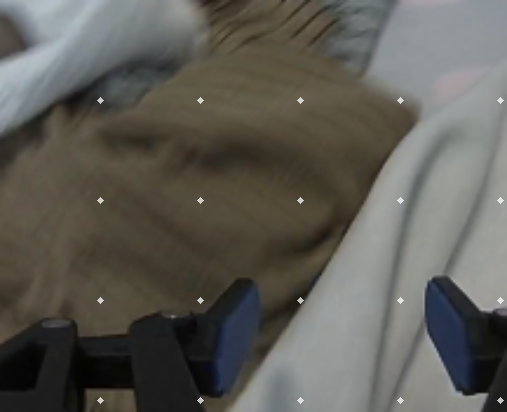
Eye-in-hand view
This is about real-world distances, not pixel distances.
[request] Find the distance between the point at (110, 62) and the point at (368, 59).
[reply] 22.5 centimeters or so.
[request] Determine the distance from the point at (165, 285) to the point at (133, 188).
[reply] Close to 4.4 centimeters.
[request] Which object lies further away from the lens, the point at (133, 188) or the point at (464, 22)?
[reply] That would be the point at (464, 22).
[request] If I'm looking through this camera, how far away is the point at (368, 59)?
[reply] The camera is 40.5 centimeters from the point at (368, 59).
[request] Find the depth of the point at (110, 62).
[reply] It's roughly 25.2 centimeters from the lens.
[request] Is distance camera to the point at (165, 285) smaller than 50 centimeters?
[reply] yes
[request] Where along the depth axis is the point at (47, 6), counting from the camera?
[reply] It's 25.0 centimeters away.
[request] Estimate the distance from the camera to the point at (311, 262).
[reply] Around 22.9 centimeters.
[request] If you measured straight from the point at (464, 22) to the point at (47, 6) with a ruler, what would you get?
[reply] I'd say 33.0 centimeters.
